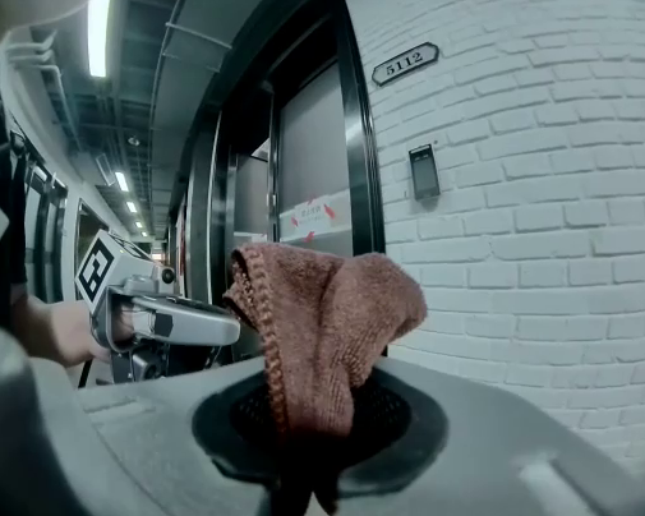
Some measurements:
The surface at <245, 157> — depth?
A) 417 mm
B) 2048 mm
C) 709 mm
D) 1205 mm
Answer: B) 2048 mm
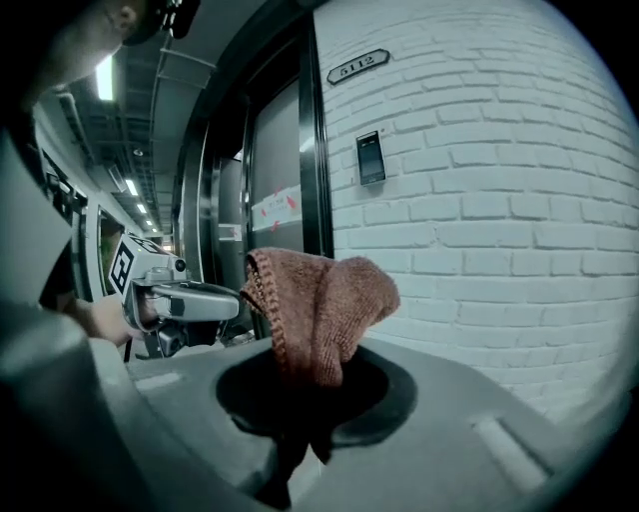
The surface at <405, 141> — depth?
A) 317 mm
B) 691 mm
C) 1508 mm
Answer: A) 317 mm
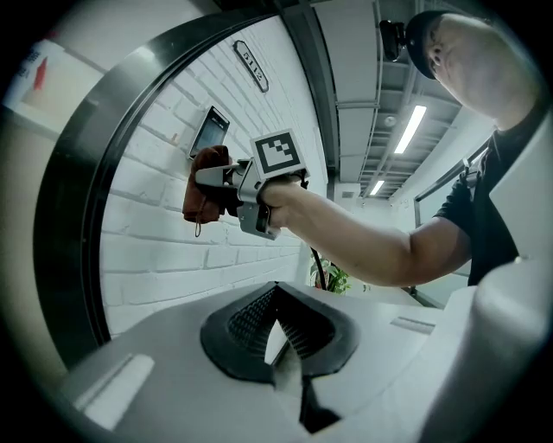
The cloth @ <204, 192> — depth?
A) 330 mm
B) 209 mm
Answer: B) 209 mm
